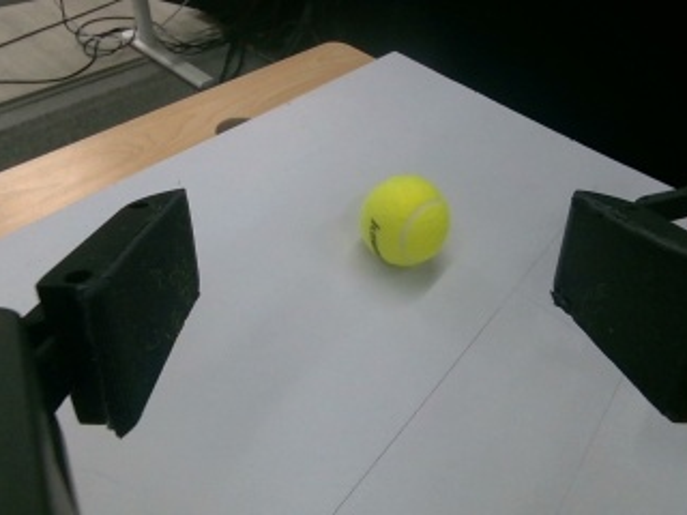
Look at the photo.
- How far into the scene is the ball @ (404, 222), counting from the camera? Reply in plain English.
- Around 32.0 cm.
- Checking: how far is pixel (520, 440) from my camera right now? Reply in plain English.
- 28.2 cm from the camera.
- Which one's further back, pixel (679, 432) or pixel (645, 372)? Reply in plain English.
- Pixel (679, 432) is more distant.
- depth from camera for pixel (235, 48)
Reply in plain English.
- Around 197.0 cm.
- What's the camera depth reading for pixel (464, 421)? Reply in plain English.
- 28.6 cm, roughly.
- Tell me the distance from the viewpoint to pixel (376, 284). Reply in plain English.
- It's 35.0 cm away.
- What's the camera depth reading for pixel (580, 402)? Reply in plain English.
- About 30.4 cm.
